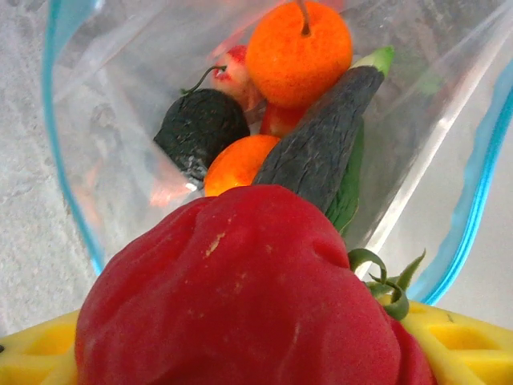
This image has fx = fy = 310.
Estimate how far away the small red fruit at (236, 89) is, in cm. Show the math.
Actual size ≈ 4.1 cm
Edges: (225, 54), (243, 109)
Apparent size = √((243 - 225)² + (109 - 54)²) = 58 px
Depth = focal length · actual size / apparent size = 310 · 4.1 / 58 = 21.9 cm
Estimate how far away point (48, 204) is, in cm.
25.5
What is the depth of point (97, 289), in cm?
6.7
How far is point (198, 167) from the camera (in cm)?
19.6
